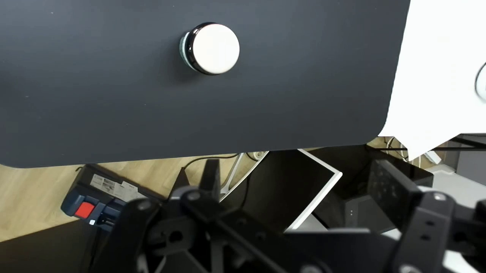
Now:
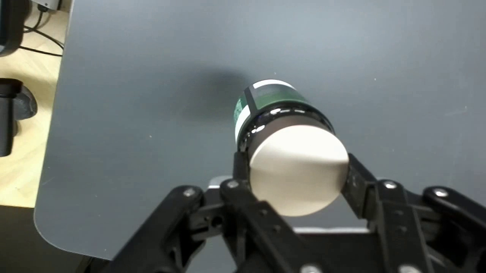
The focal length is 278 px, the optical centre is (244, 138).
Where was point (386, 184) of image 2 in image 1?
on the gripper
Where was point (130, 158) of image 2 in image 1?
[43, 45]
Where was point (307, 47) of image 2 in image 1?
out of view
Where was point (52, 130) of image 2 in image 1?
out of view
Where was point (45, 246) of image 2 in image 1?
[42, 260]
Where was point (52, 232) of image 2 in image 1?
[1, 152]
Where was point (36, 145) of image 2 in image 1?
out of view
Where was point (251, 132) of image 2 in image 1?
moved
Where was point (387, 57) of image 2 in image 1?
out of view
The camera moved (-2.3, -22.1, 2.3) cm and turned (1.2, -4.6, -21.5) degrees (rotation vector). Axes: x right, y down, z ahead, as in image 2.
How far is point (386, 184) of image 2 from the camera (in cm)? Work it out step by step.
In image 1: it moves with the camera, so can't triangulate
Depth: about 12.3 cm
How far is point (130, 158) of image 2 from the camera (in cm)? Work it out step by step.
In image 1: (43, 45)
Lens distortion: small
Corrected for the turn = (43, 45) rotated by (-1.2, 4.6, 21.5) degrees = (120, -4)
Parallax in y = -4 - 158 = -162 px
Pixels from centre = -4 - 138 = -142 px
Depth = (focal length * move down - pixels from centre * move ahead) / parallax = (278 * (-22.1) - (-142) * 2.3) / (-162) = (-6143.8 - (-326.6)) / (-162) = -5817.2 / (-162) = 35.9 cm
